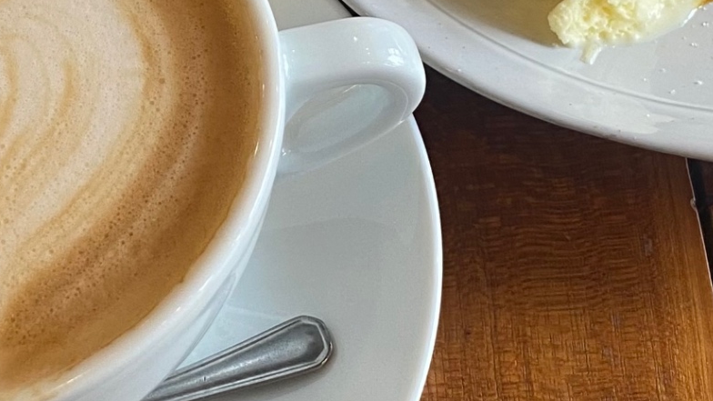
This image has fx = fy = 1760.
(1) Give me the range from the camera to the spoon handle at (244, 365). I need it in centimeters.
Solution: Approximately 29.0 cm.
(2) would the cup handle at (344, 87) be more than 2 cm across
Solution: Yes.
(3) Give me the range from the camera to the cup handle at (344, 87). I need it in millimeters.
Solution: Approximately 281 mm.
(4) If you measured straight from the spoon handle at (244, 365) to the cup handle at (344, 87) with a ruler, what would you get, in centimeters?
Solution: Approximately 5.0 cm.
